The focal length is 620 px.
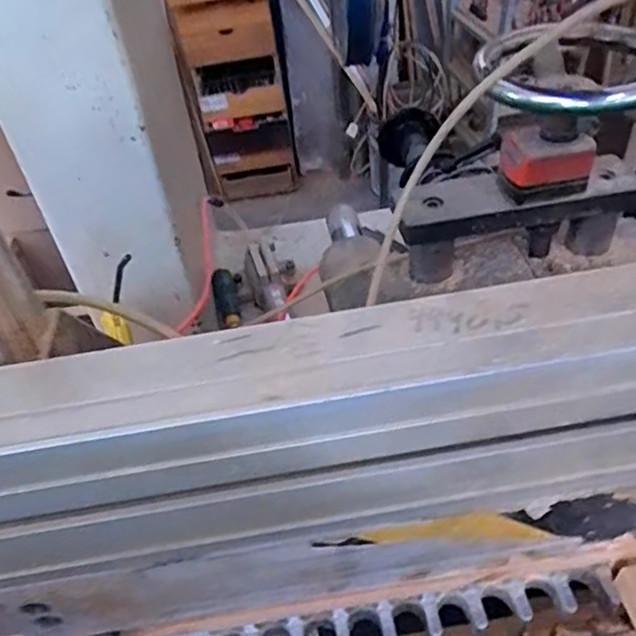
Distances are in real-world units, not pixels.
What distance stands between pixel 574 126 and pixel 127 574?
420mm

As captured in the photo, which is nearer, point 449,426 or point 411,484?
point 449,426

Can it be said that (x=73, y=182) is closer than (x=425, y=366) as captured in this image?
No

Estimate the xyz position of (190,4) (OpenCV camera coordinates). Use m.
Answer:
(-0.413, -1.016, 2.069)

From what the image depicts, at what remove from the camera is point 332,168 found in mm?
2899

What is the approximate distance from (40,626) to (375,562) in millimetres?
185

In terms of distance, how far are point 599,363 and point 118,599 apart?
0.868 ft

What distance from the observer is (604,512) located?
32.8 centimetres

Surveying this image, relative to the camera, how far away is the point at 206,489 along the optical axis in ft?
0.86

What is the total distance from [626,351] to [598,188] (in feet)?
1.07

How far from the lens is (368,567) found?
1.095 feet

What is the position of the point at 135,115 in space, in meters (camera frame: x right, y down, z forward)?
(-0.151, -0.167, 0.522)

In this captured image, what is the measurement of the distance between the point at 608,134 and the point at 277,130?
180.3cm

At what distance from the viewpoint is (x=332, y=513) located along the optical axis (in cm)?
28.8

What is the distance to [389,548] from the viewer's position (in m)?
0.32

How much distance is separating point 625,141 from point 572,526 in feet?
2.87

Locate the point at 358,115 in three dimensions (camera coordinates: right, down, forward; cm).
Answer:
(13.4, -67.4, 211.3)

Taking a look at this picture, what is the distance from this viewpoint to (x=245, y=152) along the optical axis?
8.939ft

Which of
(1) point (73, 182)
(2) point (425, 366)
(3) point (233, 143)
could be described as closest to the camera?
(2) point (425, 366)

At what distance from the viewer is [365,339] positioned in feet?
0.83

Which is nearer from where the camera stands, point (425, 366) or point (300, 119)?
point (425, 366)

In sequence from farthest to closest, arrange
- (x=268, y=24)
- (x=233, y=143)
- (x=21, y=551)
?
(x=233, y=143)
(x=268, y=24)
(x=21, y=551)

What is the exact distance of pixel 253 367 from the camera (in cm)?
24.8
